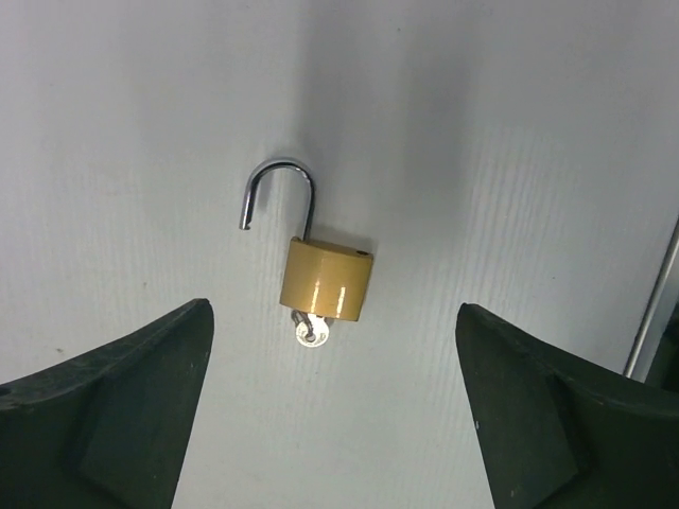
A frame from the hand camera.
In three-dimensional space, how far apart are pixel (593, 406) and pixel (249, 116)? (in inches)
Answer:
6.6
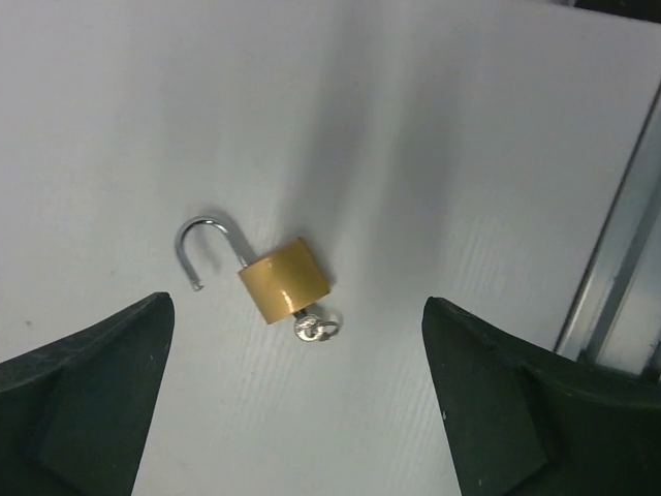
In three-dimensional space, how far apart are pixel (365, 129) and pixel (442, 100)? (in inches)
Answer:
1.4
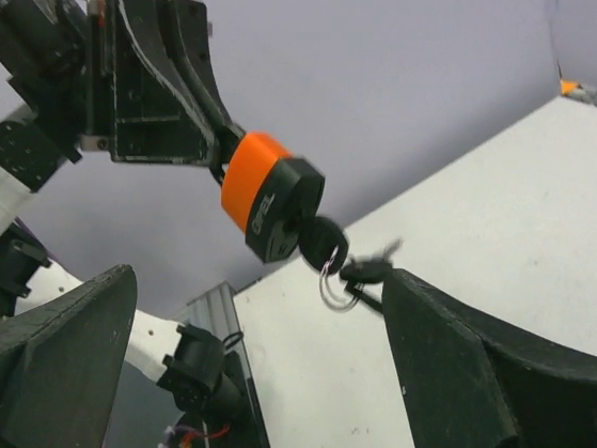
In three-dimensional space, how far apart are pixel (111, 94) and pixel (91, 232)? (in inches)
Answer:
22.7
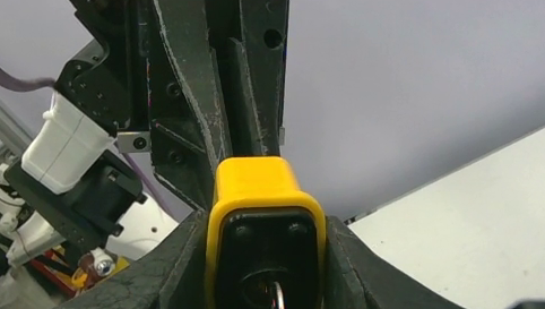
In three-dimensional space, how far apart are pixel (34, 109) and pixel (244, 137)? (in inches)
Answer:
24.4
